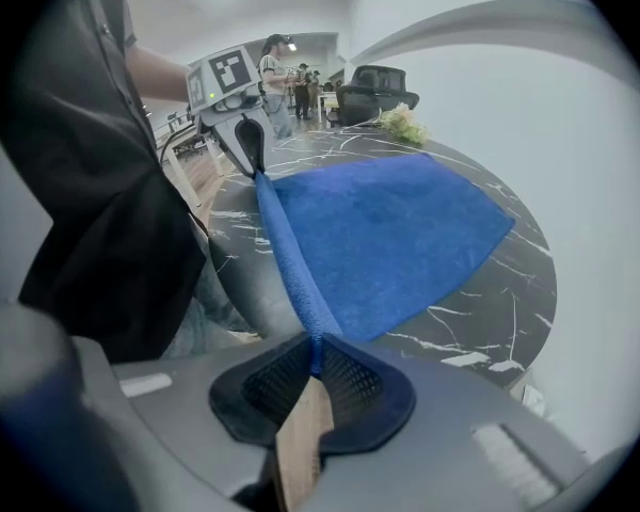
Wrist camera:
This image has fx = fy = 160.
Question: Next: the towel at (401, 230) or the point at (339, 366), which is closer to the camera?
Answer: the point at (339, 366)

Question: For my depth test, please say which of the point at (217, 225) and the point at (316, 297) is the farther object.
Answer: the point at (217, 225)

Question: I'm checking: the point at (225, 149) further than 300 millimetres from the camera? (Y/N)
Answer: N

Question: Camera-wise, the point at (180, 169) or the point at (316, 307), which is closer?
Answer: the point at (316, 307)

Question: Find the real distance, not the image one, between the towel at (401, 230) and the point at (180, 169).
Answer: 1996 millimetres

